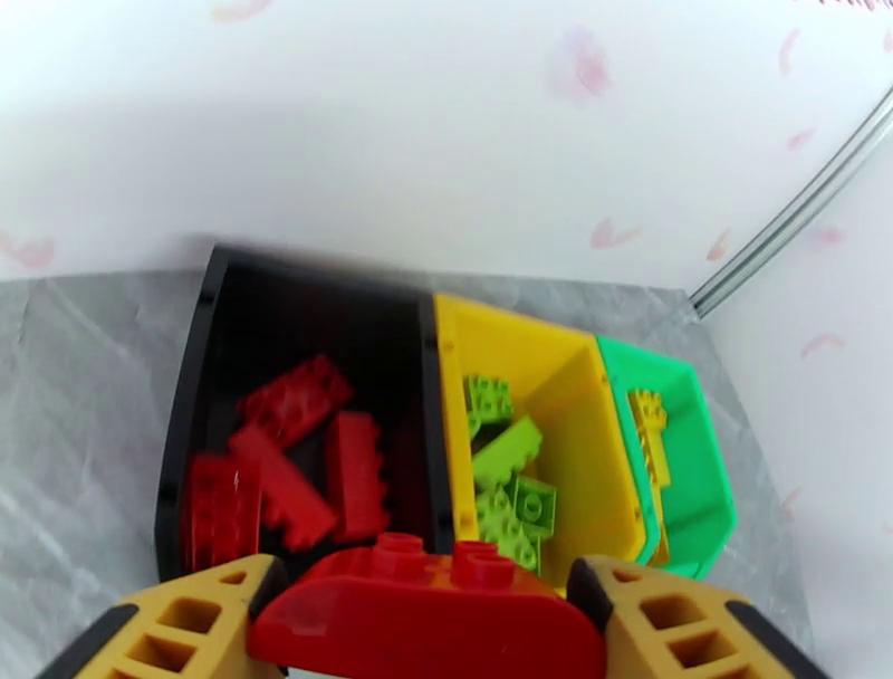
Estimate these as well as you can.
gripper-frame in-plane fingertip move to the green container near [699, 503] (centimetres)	right: 20.6; down: 16.2
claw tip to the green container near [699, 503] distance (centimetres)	30.6
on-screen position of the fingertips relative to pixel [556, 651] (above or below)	above
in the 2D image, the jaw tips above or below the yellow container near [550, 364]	below
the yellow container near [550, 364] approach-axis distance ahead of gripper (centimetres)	21.3
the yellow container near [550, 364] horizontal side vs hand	right
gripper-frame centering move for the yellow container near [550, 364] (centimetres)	right: 7.8; down: 6.7
